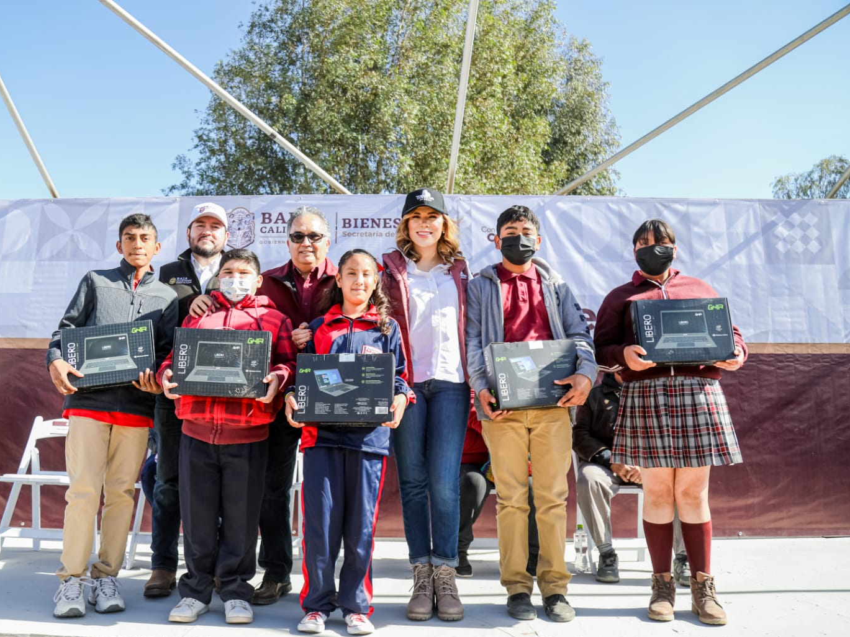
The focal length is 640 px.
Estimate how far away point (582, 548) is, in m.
3.975
